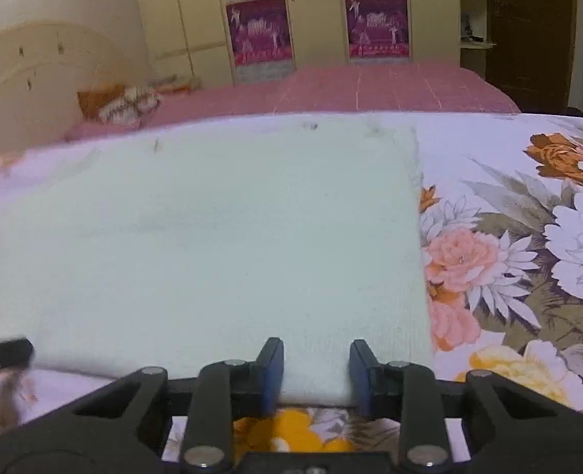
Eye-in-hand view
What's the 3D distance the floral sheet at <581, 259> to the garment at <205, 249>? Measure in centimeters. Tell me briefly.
Somewhere around 24.0 cm.

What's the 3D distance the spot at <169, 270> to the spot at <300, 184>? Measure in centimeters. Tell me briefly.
Somewhere around 10.6 cm.

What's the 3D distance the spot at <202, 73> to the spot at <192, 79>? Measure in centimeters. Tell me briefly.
Somewhere around 8.7 cm.

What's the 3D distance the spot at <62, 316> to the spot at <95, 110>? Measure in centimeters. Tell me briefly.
Somewhere around 184.2 cm.

